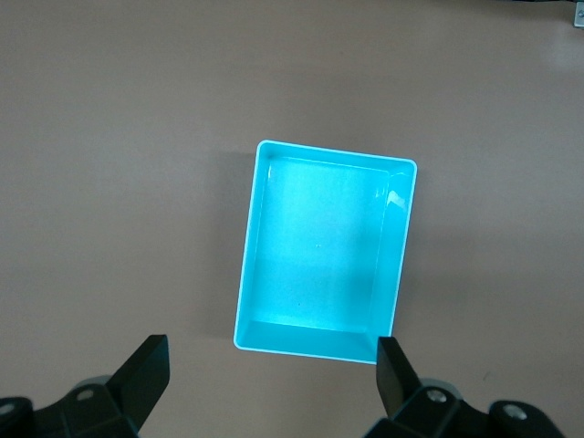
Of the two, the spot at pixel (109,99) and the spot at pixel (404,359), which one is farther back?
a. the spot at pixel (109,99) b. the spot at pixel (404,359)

a

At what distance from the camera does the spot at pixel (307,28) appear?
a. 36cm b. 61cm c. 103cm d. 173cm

b

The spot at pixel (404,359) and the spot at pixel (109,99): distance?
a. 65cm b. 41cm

a

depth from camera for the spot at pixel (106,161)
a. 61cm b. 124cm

a

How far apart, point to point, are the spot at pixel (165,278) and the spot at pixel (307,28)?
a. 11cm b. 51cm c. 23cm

b

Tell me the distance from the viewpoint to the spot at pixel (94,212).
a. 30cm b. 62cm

b

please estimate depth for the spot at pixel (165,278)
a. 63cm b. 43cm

a

